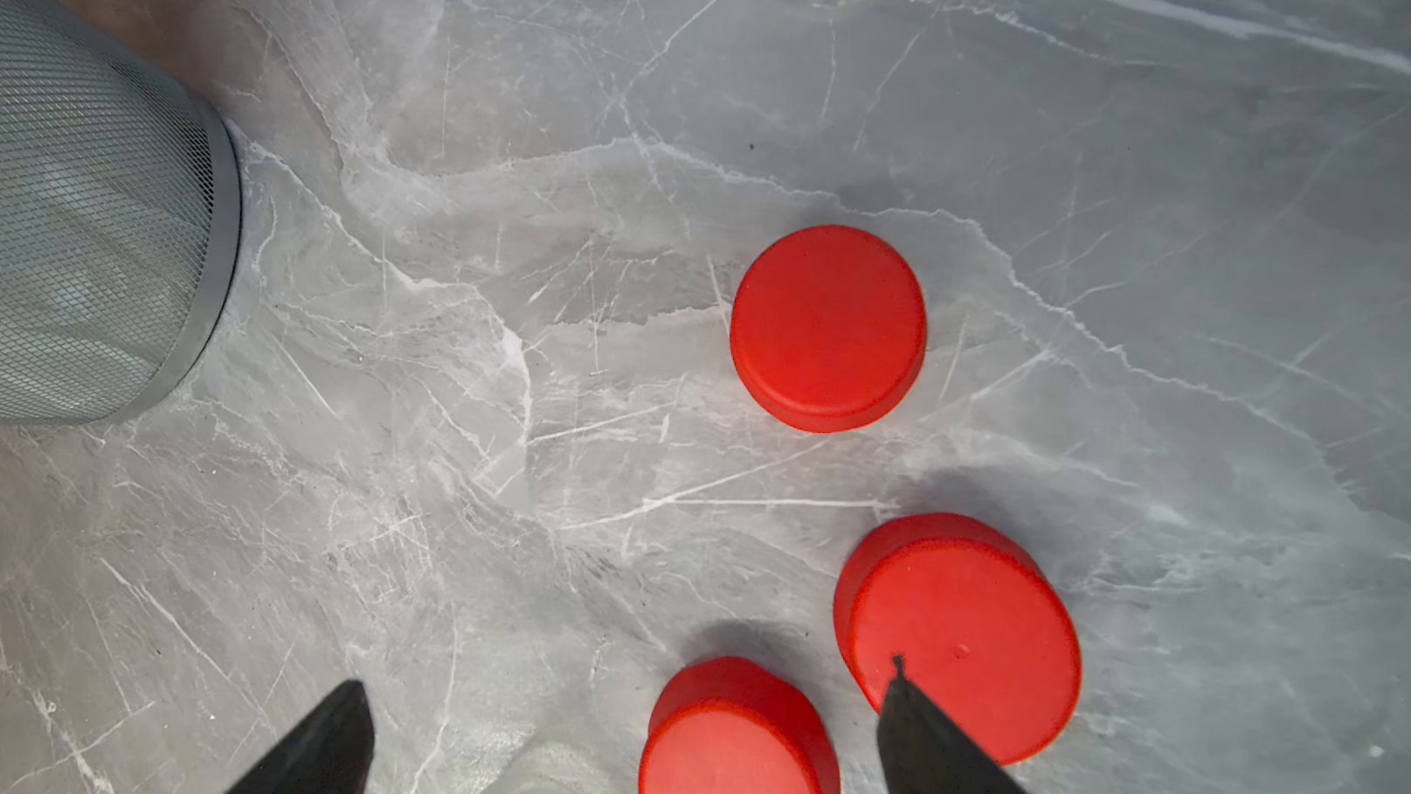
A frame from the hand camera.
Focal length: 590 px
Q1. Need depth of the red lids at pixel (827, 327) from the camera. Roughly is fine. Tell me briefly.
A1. Close to 21 cm.

